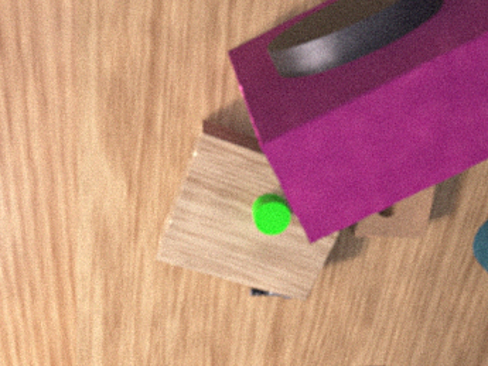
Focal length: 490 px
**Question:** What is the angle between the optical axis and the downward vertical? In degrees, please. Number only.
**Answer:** 22

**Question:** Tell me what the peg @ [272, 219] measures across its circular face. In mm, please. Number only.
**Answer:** 19

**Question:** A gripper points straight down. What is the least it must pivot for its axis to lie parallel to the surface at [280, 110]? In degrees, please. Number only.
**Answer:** 0

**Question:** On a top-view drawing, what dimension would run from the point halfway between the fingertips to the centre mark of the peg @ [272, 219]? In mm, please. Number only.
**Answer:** 22

